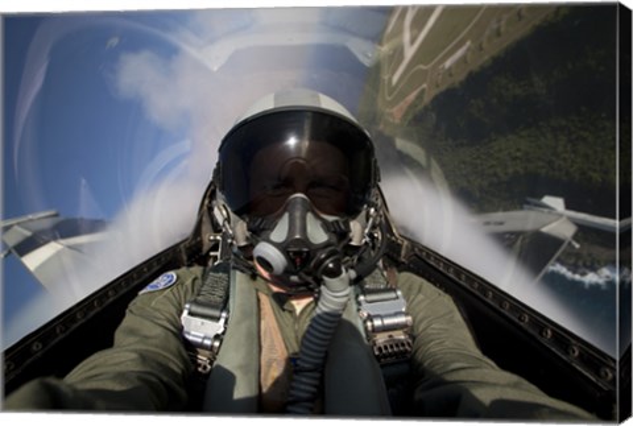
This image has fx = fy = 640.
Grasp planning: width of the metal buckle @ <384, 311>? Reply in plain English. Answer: Around 0.075 metres across.
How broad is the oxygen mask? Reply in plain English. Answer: About 0.140 metres across.
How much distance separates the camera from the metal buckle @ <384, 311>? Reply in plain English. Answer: It's roughly 0.939 metres from the lens.
